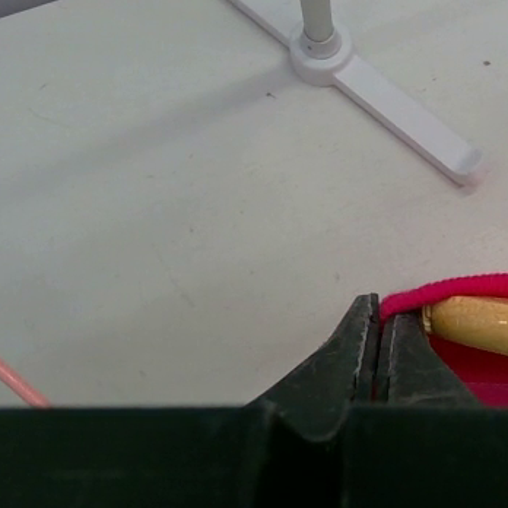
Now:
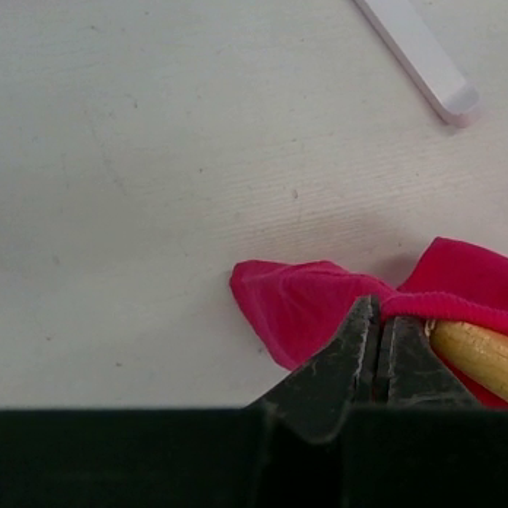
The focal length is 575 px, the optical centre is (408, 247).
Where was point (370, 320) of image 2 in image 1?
on the gripper
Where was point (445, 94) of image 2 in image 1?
[453, 160]
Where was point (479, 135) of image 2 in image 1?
[494, 189]
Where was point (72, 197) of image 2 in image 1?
[149, 317]
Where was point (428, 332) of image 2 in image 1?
moved
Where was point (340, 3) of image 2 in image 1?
[347, 109]
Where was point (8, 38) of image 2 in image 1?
[88, 200]
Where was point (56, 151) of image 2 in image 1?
[133, 280]
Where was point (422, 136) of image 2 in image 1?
[442, 202]
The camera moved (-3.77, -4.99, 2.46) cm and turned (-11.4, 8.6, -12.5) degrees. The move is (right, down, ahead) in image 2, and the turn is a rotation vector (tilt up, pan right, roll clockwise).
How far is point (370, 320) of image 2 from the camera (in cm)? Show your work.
Match in image 1: it moves with the camera, so can't triangulate
Depth ≈ 12.5 cm
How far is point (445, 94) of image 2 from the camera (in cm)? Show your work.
Match in image 1: (453, 160)
Lens distortion: small
Without the rotation = (453, 160) rotated by (11.4, -8.6, 12.5) degrees = (399, 42)
Parallax in y = 42 − 94 = -52 px
Pixels from centre = 42 − 247 = -205 px
Depth = (focal length × move down − pixels from centre × move ahead) ÷ parallax = (575 × (-4.99) − (-205) × 2.46) ÷ (-52) = (-2869.25 − (-504.3)) ÷ (-52) = -2364.95 ÷ (-52) = 45.5 cm
